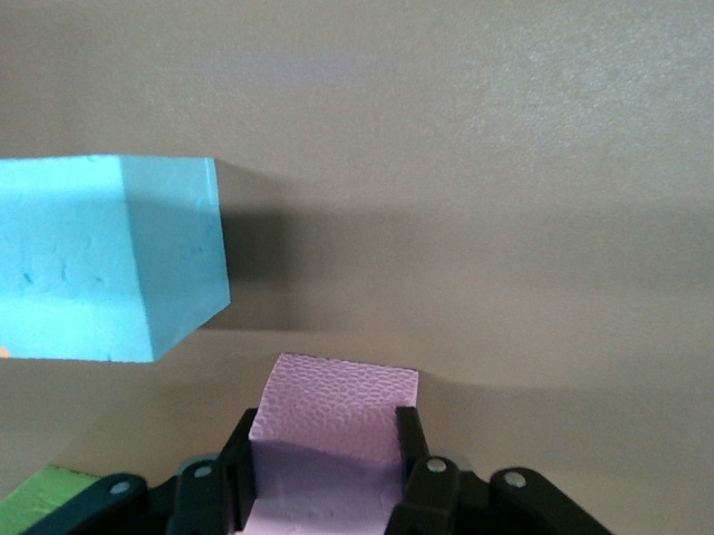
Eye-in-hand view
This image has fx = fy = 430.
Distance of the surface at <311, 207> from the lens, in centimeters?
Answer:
Its depth is about 17.1 centimeters.
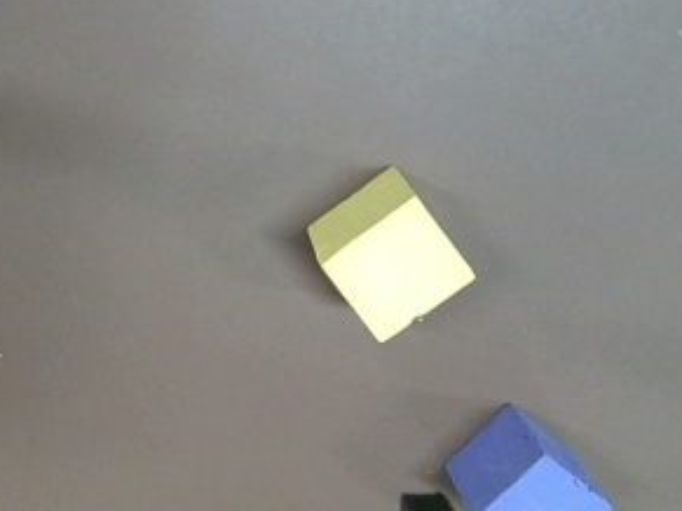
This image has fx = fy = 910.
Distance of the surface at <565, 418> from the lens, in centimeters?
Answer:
Its depth is about 61.4 centimeters.
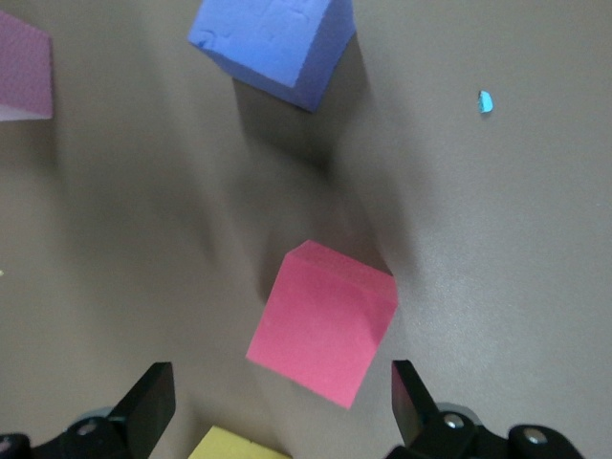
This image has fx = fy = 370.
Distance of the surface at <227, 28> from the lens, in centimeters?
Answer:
Its depth is about 18.0 centimeters.
